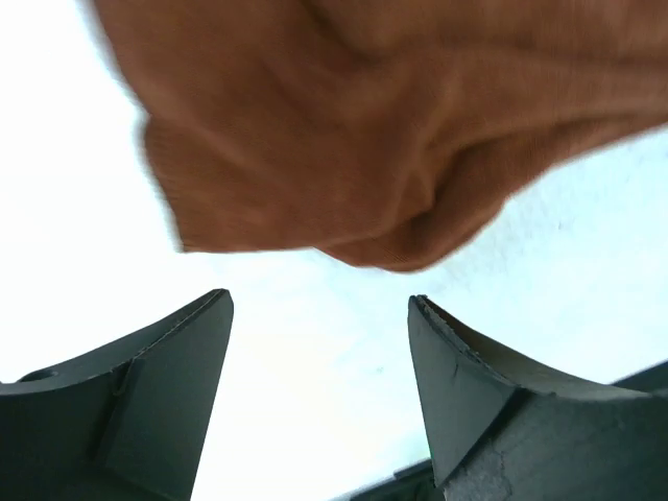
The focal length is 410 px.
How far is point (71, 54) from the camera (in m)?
0.19
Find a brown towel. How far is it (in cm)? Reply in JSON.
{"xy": [365, 130], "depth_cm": 20.3}
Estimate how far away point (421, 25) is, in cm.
19.0
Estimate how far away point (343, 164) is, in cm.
21.3
